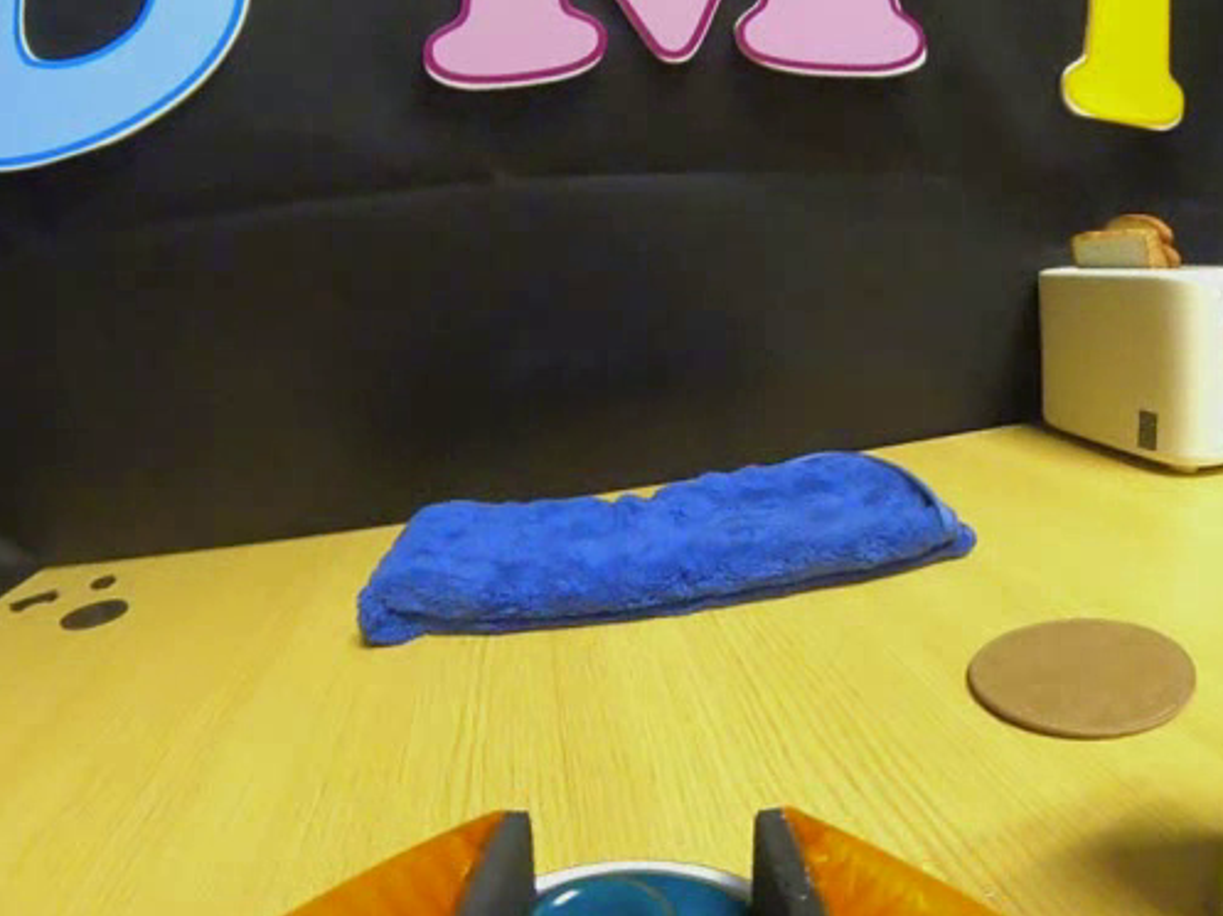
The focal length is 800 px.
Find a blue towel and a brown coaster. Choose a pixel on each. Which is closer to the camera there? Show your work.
Blue towel: at (828, 518), depth ≈ 48.7 cm
Brown coaster: at (1079, 678), depth ≈ 27.8 cm
Depths: 27.8 < 48.7
Answer: brown coaster
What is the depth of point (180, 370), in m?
0.52
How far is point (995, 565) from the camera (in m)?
0.43
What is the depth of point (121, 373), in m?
0.51
